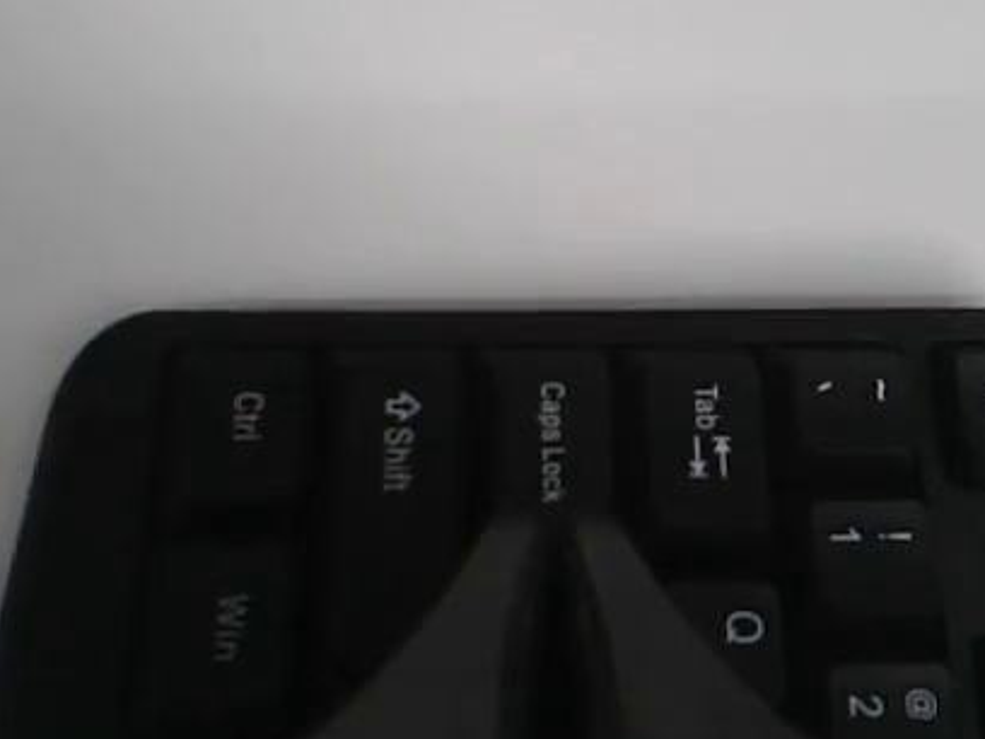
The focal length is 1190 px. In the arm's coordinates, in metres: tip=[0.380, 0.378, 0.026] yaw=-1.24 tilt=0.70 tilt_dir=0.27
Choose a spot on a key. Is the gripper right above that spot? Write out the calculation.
Key: at (551, 416)
Where the gripper would land: (527, 682)
Gap right in the picture: about 0.001 m
Gap up in the picture: about 0.030 m
Picture right, in the arm's axes = (cos(yaw), sin(yaw)) = (cos(-1.24), sin(-1.24)) = (0.325, -0.946)
Picture up, in the arm's axes = (-sin(yaw), cos(yaw)) = (0.946, 0.325)
Move = gap right * picture right + gap up * picture up = 0.001 * (0.325, -0.946) + 0.030 * (0.946, 0.325) = (0.029, 0.009) m
Target = tip + move = (0.380, 0.378) + (0.029, 0.009) = (0.409, 0.387) m
Length of the move = sqrt(0.029^2 + 0.009^2) = 0.030 m
Lined up (within 0.02 m)? 0.030 >= 0.02, so no
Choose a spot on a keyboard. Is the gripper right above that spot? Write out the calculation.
Keyboard: at (894, 510)
Where the gripper would land: (527, 682)
Gap right in the picture: about 0.043 m
Gap up in the picture: about 0.019 m
Picture right, in the arm's axes = (cos(yaw), sin(yaw)) = (cos(-1.24), sin(-1.24)) = (0.325, -0.946)
Picture up, in the arm's axes = (-sin(yaw), cos(yaw)) = (0.946, 0.325)
Move = gap right * picture right + gap up * picture up = 0.043 * (0.325, -0.946) + 0.019 * (0.946, 0.325) = (0.032, -0.035) m
Target = tip + move = (0.380, 0.378) + (0.032, -0.035) = (0.412, 0.343) m
Length of the move = sqrt(0.032^2 + (-0.035)^2) = 0.047 m
Lined up (within 0.02 m)? 0.047 >= 0.02, so no
